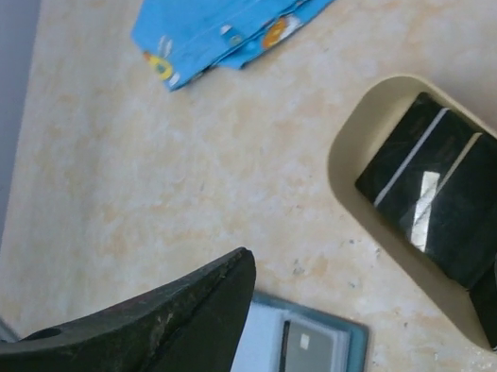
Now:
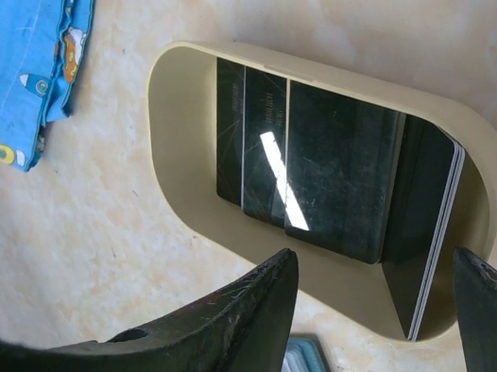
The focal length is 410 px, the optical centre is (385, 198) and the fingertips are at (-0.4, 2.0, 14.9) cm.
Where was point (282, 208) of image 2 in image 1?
[414, 218]
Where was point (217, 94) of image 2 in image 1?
[402, 117]
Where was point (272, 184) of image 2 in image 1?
[415, 198]
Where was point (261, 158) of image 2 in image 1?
[417, 176]
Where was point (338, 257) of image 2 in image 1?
[438, 273]
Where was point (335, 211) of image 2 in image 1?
[459, 239]
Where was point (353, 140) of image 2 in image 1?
out of view
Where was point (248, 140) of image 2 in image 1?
[414, 159]
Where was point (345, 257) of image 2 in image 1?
[444, 275]
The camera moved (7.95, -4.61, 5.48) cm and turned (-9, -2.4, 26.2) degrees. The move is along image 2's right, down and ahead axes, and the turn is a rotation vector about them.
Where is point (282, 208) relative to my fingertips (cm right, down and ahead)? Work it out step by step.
Match in image 1: (414, 218)
Lens distortion: small
Without the rotation = (414, 218) rotated by (9, 2.4, -26.2) degrees = (422, 137)
Parallax in x = 422 - 282 = 140 px
Pixels from centre = 422 - 385 = 37 px
Depth = (focal length * move right - pixels from centre * move ahead) / parallax = (410 * 7.95 - 37 * 5.48) / 140 = (3259.5 - 202.76) / 140 = 3056.74 / 140 = 21.8 cm
Right of the camera = (x - centre x) * depth / focal length = (282 - 385) * 21.8 / 410 = -5.5 cm
Down from the camera = (y - centre y) * depth / focal length = (208 - 198) * 21.8 / 410 = 0.5 cm
Offset = (right, down, depth) - fingertips = (-5.5, 0.5, 21.8) - (-0.4, 2.0, 14.9) = (-5.1, -1.5, 6.9) cm
Between the fingers? no
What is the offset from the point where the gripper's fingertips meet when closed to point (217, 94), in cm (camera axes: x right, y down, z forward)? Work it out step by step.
Match in image 1: (402, 117)
Lens distortion: small
Without the rotation = (402, 117) rotated by (9, 2.4, -26.2) degrees = (366, 46)
Parallax in x = 366 - 217 = 149 px
Pixels from centre = 366 - 385 = -19 px
Depth = (focal length * move right - pixels from centre * move ahead) / parallax = (410 * 7.95 - (-19) * 5.48) / 149 = (3259.5 - (-104.12)) / 149 = 3363.62 / 149 = 22.6 cm
Right of the camera = (x - centre x) * depth / focal length = (217 - 385) * 22.6 / 410 = -9.3 cm
Down from the camera = (y - centre y) * depth / focal length = (94 - 198) * 22.6 / 410 = -5.7 cm
Offset = (right, down, depth) - fingertips = (-9.3, -5.7, 22.6) - (-0.4, 2.0, 14.9) = (-8.9, -7.7, 7.7) cm
Between the fingers? no
